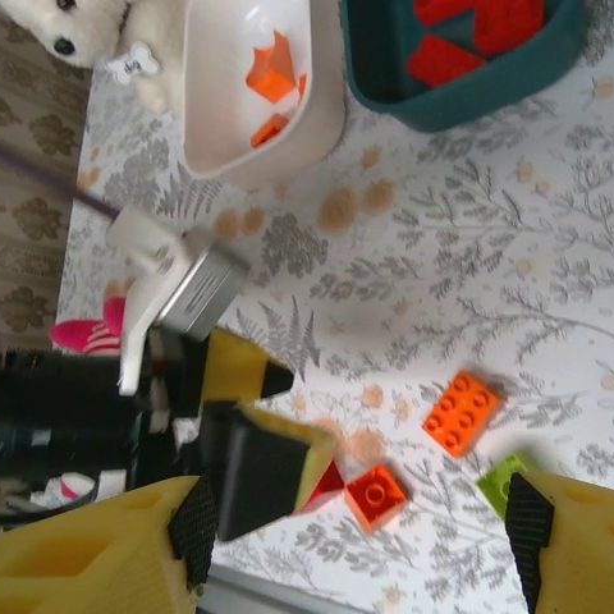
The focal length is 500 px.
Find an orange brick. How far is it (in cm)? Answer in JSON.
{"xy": [462, 411], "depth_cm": 31.8}
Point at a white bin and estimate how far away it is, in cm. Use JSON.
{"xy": [251, 77], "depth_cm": 48.7}
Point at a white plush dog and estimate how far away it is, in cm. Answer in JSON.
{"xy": [85, 26], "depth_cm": 46.3}
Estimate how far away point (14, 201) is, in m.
0.738
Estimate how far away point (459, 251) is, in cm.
36.0
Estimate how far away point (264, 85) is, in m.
0.481
